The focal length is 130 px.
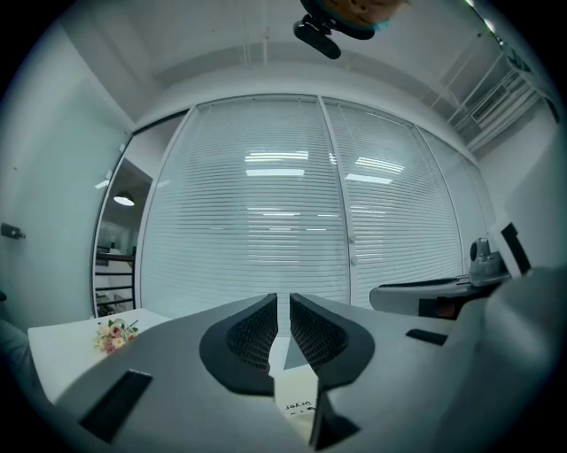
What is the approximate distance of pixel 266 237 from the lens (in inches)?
22.88

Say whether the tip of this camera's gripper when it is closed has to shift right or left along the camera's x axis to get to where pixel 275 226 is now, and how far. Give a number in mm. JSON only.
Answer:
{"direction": "left", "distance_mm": 43}

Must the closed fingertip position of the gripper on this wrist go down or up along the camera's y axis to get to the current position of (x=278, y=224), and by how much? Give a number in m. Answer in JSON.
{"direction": "up", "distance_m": 0.070}

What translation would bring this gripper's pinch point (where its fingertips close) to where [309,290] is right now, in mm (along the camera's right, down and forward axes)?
(104, 211, 416)

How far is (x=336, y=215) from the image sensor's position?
0.605m

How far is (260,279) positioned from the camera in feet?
1.766

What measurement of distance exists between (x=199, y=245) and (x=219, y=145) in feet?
2.054

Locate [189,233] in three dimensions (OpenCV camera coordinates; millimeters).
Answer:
(-465, 25, 583)

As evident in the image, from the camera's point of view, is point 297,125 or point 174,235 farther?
point 297,125

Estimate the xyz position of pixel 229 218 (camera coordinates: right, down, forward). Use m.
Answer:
(-0.249, -0.043, 0.601)

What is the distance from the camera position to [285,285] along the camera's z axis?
0.532 metres

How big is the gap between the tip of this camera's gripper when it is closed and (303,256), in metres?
0.464

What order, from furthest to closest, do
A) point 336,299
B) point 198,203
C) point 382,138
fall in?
point 382,138 → point 198,203 → point 336,299

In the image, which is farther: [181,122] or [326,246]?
[181,122]

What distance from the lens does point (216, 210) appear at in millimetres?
612

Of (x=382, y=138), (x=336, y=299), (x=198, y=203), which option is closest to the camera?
(x=336, y=299)

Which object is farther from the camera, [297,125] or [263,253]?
[297,125]

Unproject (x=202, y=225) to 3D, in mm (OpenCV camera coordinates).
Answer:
(-393, -14, 593)

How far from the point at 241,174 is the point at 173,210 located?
430 millimetres

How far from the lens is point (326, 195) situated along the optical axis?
0.629 m

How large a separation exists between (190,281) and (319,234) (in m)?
0.642

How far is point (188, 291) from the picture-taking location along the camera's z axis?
1.687 ft

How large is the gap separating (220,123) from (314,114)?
2.308 ft

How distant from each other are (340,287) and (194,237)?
71.5cm

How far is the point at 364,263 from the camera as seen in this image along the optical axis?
0.543 m

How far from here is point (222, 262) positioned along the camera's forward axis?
0.554 m

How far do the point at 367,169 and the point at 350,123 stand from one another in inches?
17.35
